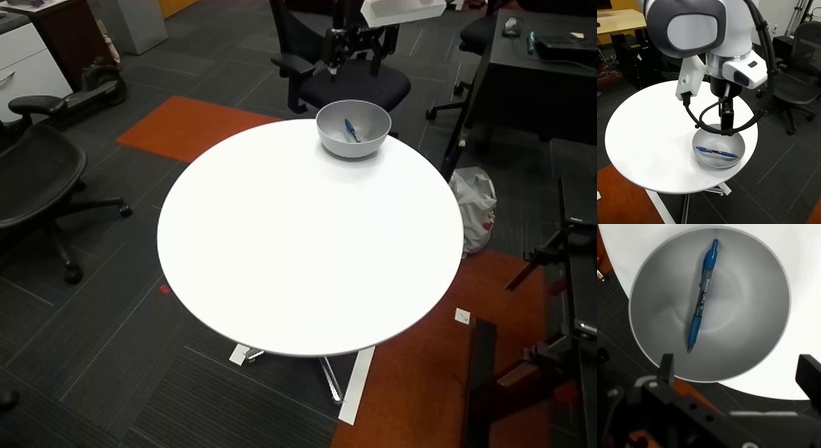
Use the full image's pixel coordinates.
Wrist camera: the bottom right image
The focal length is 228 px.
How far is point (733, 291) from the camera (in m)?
0.292
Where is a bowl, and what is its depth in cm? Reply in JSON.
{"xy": [764, 292], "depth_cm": 26.9}
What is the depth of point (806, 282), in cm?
30.0
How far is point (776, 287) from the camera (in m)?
0.251
